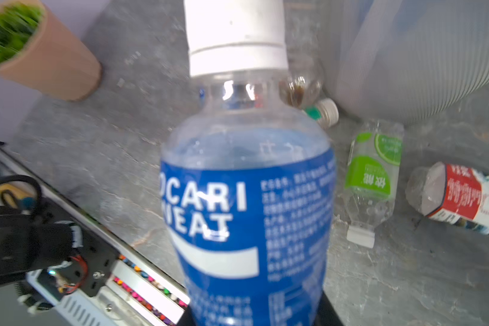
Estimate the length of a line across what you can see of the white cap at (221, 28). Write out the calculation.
Physical size ≈ 2.9 cm
Opposite edges: (186, 31), (284, 23)
Size in the image = √((284 − 186)² + (31 − 23)²) = 98 px
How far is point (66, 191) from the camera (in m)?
0.38
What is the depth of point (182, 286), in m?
0.32
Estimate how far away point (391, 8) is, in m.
0.16
